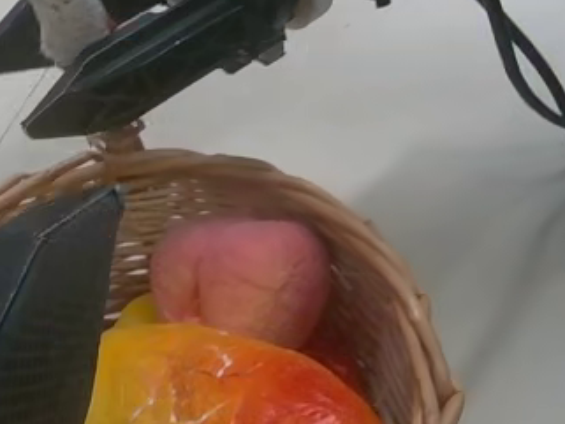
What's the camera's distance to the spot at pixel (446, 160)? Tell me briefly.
The camera is 0.388m from the spot at pixel (446, 160).
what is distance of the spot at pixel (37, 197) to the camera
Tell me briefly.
0.258m.
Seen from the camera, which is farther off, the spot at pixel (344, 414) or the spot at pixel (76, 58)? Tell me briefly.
The more distant is the spot at pixel (76, 58).
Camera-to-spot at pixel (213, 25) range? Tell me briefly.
0.218m.
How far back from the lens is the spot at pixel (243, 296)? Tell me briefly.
I'd say 0.238m.
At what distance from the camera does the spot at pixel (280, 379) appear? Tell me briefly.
Depth: 0.191m.
